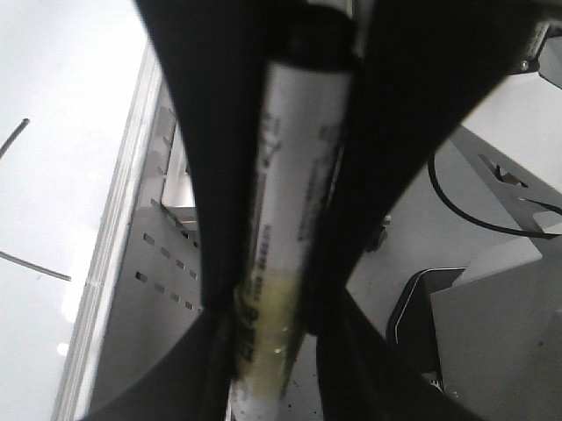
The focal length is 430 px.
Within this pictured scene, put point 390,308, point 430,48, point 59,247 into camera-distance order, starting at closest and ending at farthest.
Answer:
1. point 430,48
2. point 59,247
3. point 390,308

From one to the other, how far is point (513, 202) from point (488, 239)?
0.712m

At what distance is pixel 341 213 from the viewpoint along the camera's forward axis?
7.9 cm

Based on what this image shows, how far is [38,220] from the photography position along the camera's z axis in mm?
283

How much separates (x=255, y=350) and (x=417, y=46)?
0.243ft

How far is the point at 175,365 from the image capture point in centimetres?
7.4

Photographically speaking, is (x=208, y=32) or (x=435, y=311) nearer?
(x=208, y=32)

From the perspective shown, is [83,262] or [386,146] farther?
[83,262]

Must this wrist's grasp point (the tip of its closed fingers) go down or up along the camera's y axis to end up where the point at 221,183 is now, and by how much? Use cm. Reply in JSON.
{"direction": "up", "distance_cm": 3.5}

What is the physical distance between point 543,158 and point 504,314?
27.1cm

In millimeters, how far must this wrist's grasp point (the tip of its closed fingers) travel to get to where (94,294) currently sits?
209

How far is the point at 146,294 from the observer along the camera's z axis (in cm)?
43.2

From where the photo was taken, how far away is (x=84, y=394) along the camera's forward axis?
0.847 feet

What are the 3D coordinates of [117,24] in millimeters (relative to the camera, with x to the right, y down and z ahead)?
(-141, -145, 374)

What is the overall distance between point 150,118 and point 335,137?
1.011 feet

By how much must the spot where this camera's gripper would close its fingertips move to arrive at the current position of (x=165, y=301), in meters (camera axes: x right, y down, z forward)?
(-0.126, 0.085, 0.358)

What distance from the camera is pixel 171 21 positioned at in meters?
0.066

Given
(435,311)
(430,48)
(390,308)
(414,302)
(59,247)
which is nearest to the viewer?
(430,48)

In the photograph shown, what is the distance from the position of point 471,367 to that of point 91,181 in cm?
64.2

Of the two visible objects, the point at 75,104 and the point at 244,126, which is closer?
the point at 244,126

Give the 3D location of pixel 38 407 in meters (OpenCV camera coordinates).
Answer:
(-0.138, 0.122, 0.248)

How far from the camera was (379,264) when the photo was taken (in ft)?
3.739

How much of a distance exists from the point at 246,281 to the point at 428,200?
1181mm

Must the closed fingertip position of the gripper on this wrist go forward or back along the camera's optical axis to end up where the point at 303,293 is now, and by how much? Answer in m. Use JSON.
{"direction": "back", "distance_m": 0.025}

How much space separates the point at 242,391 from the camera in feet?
0.365

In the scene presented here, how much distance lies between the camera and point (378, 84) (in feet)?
0.215

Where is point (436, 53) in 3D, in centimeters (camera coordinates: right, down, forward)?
(2.2, -2.0, 6.1)
